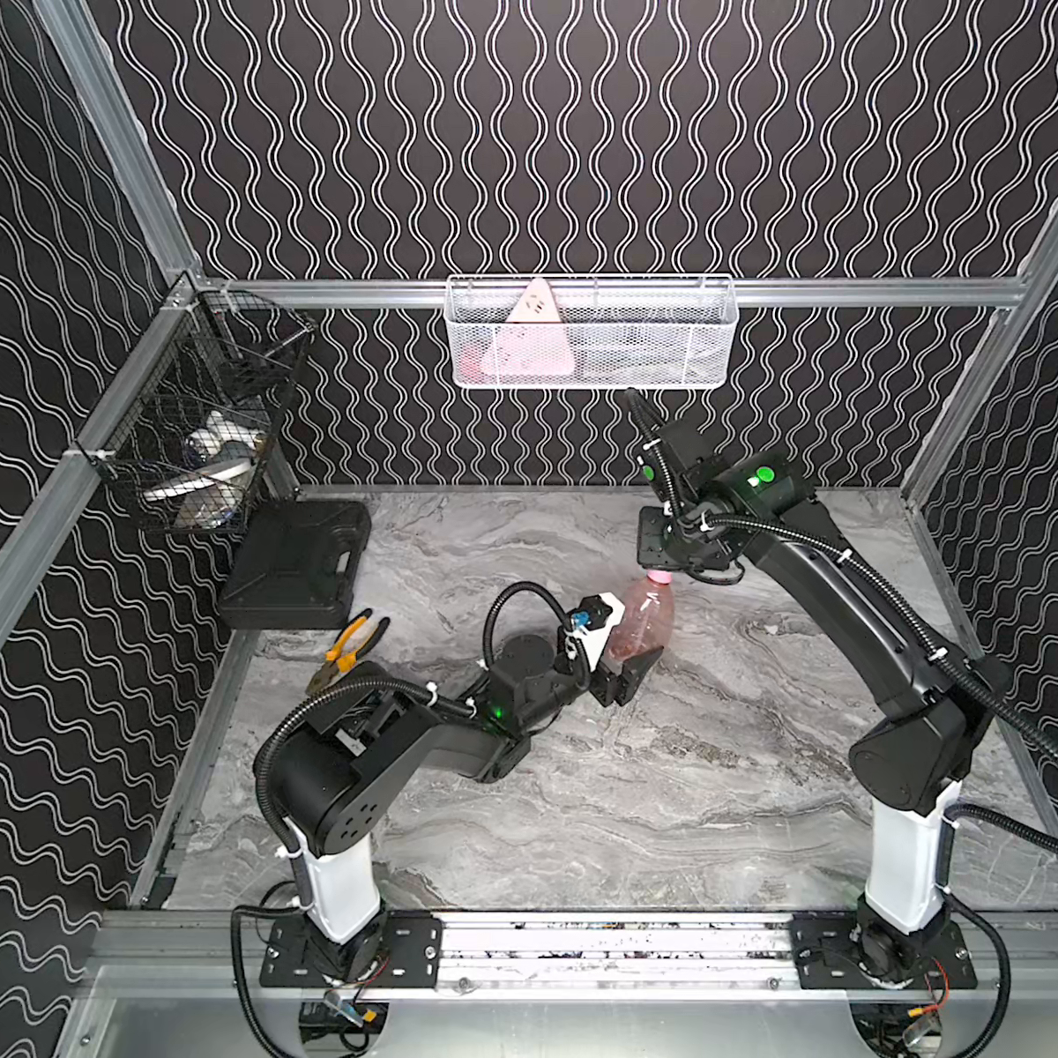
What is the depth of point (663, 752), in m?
0.917
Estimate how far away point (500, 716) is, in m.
0.750
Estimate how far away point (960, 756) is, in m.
0.535
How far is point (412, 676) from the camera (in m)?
0.989
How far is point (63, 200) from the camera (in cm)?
72.2
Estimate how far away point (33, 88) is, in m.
0.686
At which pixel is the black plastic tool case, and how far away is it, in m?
(292, 562), 1.058 m
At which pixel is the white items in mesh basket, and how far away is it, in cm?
(209, 490), 75.2 cm
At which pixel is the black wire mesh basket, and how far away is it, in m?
(187, 450), 0.860 m
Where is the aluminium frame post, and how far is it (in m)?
(77, 38), 0.709 m
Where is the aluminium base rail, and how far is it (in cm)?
(140, 955), 77.3 cm
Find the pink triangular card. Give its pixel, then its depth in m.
(533, 341), 0.899 m
